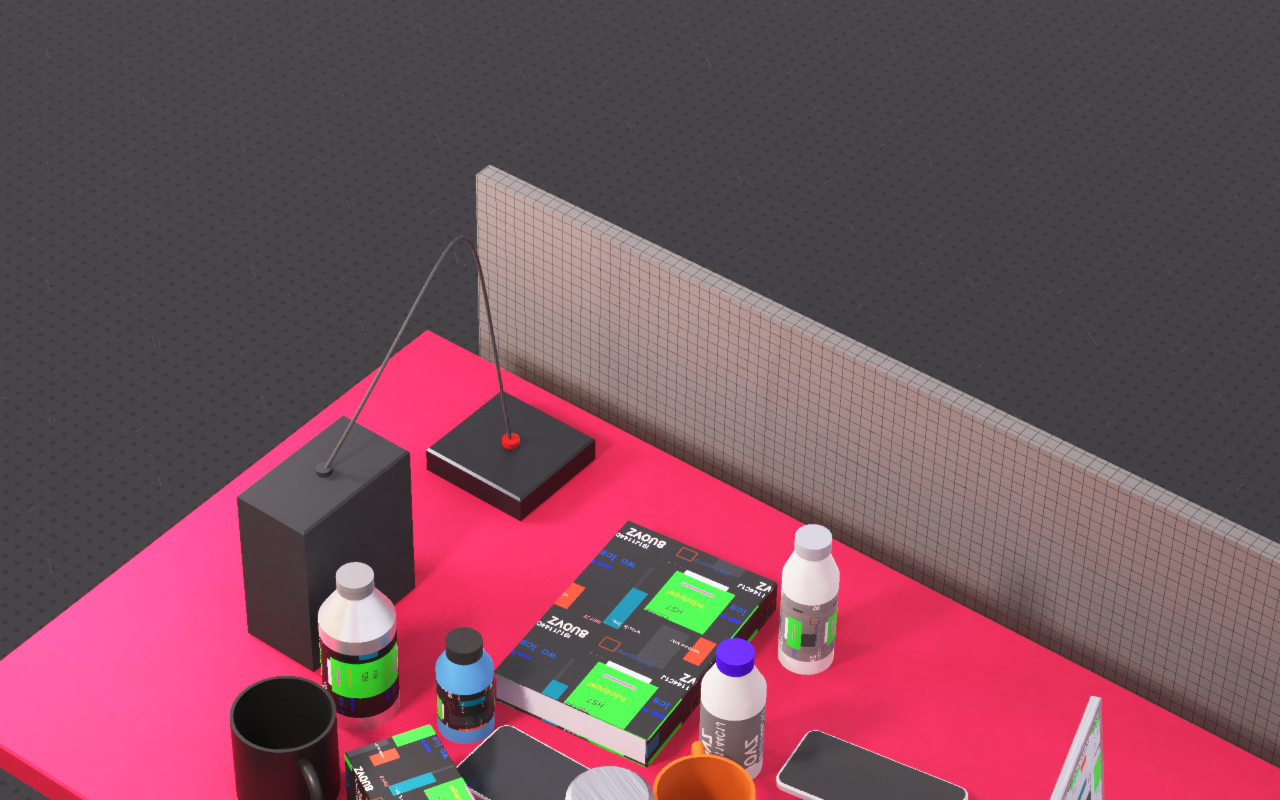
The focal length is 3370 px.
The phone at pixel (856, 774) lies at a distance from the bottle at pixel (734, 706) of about 0.4ft.
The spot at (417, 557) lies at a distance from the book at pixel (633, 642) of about 0.8ft.
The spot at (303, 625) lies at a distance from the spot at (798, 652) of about 1.3ft.
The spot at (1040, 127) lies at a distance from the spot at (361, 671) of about 7.0ft.
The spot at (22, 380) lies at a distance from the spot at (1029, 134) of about 4.6ft.
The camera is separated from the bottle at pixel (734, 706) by 8.6ft.
